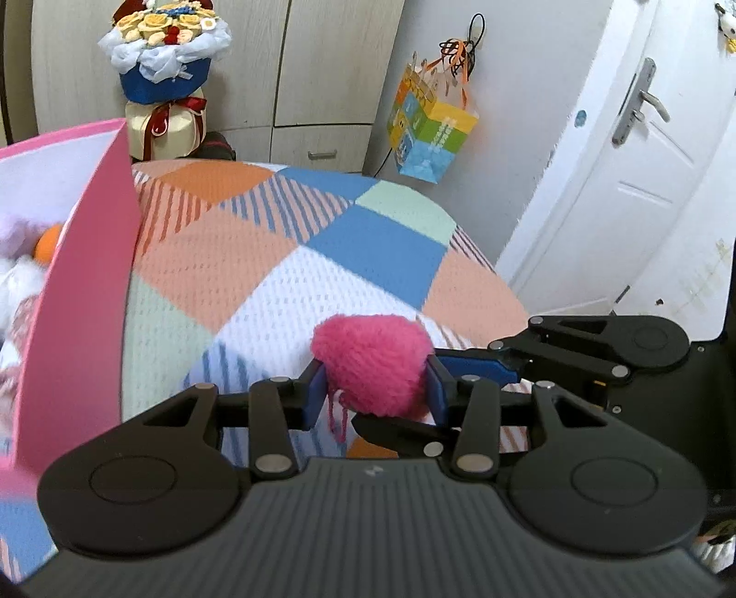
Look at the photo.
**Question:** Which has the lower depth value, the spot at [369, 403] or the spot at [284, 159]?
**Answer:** the spot at [369, 403]

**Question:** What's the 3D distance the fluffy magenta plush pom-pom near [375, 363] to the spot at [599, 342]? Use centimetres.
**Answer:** roughly 10.0cm

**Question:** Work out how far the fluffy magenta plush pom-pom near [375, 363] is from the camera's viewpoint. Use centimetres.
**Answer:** roughly 13.2cm

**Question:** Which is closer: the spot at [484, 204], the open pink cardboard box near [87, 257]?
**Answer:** the open pink cardboard box near [87, 257]

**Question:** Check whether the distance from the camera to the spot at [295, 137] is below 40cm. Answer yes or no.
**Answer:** no

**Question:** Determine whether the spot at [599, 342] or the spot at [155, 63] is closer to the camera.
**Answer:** the spot at [599, 342]

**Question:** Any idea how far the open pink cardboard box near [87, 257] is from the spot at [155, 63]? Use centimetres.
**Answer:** roughly 49.0cm

